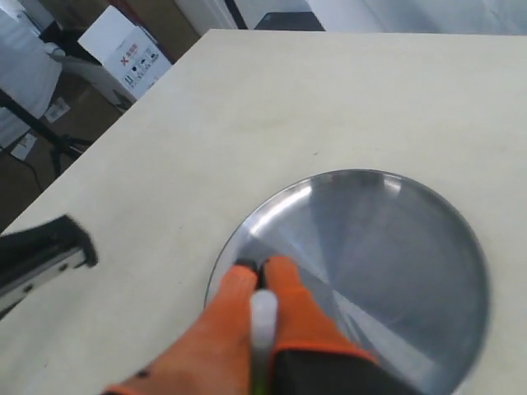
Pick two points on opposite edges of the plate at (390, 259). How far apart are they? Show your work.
Real size ~ 24.2 cm
Opposite edges: (249, 215), (487, 315)
Size in pixels = sqrt((487 - 249)**2 + (315 - 215)**2) = 258 px
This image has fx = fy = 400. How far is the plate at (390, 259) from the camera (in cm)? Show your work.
Distance from the camera = focal length * real size / size in pixels = 400 * 24.2 / 258 = 37.5 cm
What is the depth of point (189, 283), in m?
0.460
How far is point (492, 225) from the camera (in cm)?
33.9
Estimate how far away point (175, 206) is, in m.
0.564
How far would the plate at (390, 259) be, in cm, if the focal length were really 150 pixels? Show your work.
Distance from the camera = focal length * real size / size in pixels = 150 * 24.2 / 258 = 14.1 cm
